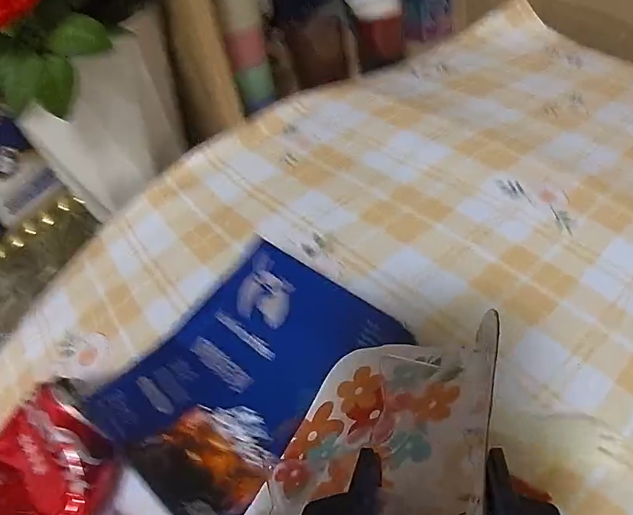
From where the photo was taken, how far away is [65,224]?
52.1 centimetres

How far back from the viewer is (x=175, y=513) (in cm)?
16.9

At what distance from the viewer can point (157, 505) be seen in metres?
0.218

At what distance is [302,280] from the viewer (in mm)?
251

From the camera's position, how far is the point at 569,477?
6.91 inches

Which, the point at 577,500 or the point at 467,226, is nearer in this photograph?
the point at 577,500

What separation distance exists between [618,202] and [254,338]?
273 mm

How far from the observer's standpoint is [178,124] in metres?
0.473

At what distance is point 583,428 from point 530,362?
0.047 metres

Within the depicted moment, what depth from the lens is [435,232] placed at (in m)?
0.312

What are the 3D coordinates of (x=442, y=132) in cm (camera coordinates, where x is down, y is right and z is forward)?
(-11.4, 10.7, 40.1)

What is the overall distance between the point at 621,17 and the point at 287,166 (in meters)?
0.535

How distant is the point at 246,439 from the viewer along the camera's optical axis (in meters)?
0.216

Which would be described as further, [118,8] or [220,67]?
[220,67]

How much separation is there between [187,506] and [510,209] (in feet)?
0.905

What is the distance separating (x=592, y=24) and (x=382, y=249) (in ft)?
1.857

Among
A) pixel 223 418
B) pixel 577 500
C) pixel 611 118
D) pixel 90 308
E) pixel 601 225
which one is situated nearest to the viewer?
pixel 577 500

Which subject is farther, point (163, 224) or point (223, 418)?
point (163, 224)

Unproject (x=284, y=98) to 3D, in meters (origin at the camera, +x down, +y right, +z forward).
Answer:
(-0.187, -0.044, 0.536)

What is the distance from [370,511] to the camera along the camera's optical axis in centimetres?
9.4

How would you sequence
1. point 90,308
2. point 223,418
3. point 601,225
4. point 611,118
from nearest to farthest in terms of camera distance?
point 223,418
point 601,225
point 90,308
point 611,118

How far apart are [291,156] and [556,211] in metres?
0.235

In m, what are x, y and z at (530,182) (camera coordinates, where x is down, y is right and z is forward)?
(-0.062, 0.159, 0.330)
